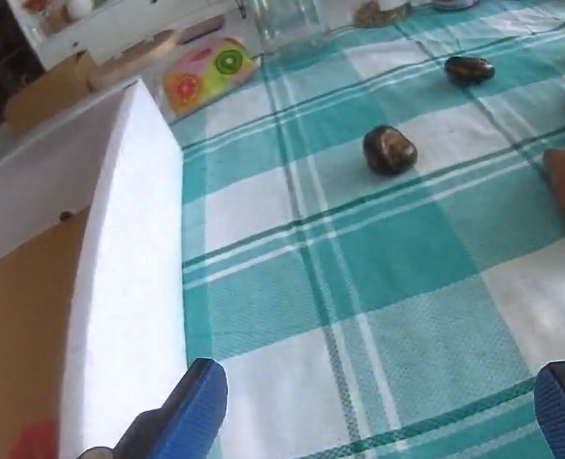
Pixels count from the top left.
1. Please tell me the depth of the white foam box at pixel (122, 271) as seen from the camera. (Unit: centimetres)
Looks like 25.8 cm.
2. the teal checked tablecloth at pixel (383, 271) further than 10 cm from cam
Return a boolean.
True
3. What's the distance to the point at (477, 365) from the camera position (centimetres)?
That's 22.0 cm.
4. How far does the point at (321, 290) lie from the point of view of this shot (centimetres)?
The camera is 29.4 cm from the point at (321, 290).
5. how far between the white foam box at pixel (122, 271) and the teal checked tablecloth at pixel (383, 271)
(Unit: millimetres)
Around 161 mm, point to point.
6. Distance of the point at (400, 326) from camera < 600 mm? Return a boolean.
True
